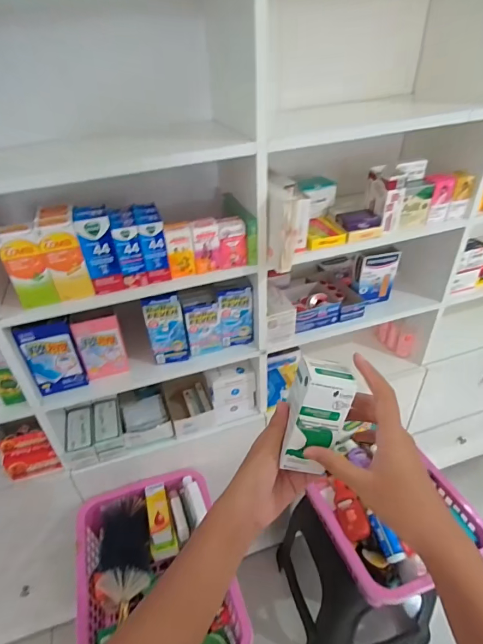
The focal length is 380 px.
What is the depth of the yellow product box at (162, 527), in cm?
88.9
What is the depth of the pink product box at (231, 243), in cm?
71.0
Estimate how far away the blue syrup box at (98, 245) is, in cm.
66.3
